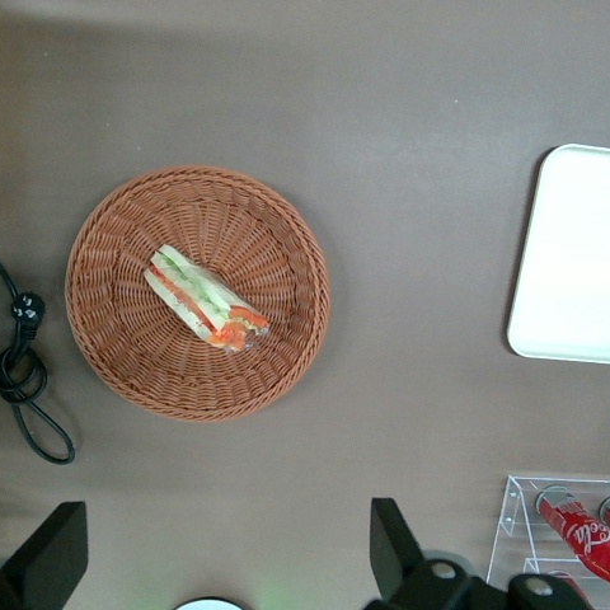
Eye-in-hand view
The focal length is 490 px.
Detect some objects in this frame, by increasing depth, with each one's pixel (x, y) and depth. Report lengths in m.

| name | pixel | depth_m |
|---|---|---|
| wrapped sandwich | [217, 315] | 0.508 |
| brown wicker basket | [231, 224] | 0.579 |

